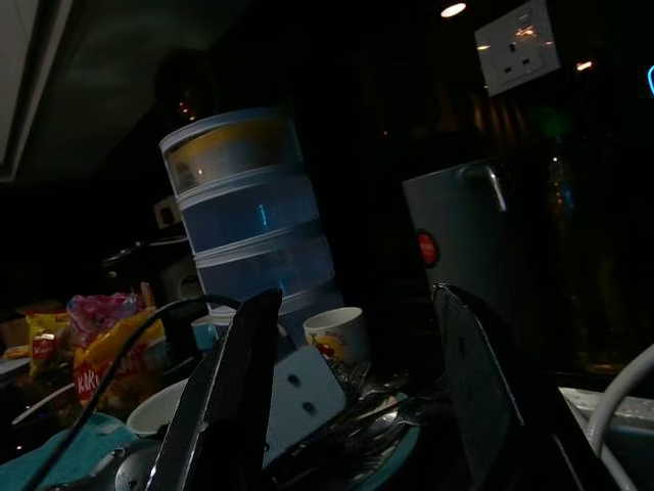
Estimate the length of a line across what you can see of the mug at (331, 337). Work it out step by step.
Physical size ≈ 7.7 cm
Edges: (309, 342), (365, 331)
Size in the image = √((365 - 309)² + (342 - 331)²) = 57 px
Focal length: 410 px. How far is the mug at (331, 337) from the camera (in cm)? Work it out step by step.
Distance = focal length × physical size / size in the image = 410 × 7.7 / 57 = 55.4 cm
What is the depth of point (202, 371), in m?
0.07
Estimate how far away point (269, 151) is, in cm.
62.7
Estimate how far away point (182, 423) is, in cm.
6.6
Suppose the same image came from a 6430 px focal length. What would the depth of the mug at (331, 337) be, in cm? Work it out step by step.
Distance = focal length × physical size / size in the image = 6430 × 7.7 / 57 = 868.6 cm
